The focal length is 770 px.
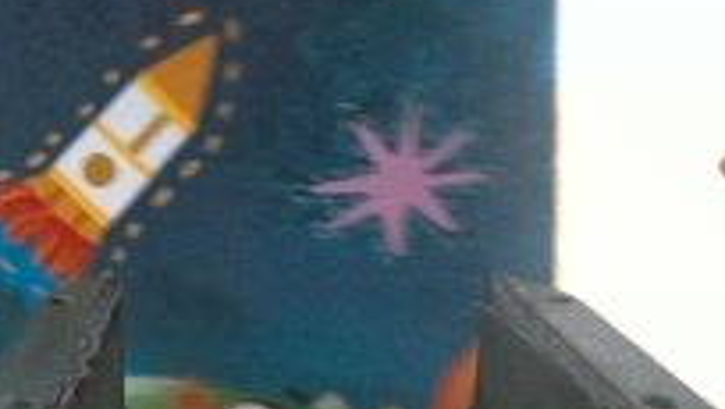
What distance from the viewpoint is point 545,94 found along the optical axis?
0.13 m

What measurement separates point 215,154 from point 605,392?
7.2 centimetres

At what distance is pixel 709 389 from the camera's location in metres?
0.27

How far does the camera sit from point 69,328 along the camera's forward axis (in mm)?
84

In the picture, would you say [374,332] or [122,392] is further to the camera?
[374,332]

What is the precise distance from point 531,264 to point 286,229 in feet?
0.13

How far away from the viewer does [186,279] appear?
0.429ft

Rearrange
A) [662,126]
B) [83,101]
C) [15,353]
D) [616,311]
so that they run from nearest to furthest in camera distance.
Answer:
[15,353] → [83,101] → [616,311] → [662,126]

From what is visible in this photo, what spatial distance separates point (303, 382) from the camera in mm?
137

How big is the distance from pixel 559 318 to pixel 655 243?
268 mm

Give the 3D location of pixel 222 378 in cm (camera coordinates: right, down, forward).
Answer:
(-2.5, 3.1, 13.6)

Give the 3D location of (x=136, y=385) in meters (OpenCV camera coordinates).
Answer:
(-0.041, 0.033, 0.134)

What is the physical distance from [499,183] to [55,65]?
2.91 inches

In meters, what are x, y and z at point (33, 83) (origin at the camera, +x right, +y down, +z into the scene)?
(-0.054, -0.020, 0.122)

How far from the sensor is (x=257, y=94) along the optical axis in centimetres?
12.4

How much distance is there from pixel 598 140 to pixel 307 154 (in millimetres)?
333

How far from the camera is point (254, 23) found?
121 millimetres

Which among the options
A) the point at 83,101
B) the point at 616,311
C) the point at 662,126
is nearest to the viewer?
the point at 83,101

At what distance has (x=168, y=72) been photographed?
0.12m

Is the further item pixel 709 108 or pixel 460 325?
pixel 709 108

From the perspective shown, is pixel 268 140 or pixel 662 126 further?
pixel 662 126

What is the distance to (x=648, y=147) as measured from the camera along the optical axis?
420 mm

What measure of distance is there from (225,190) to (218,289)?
0.02 m
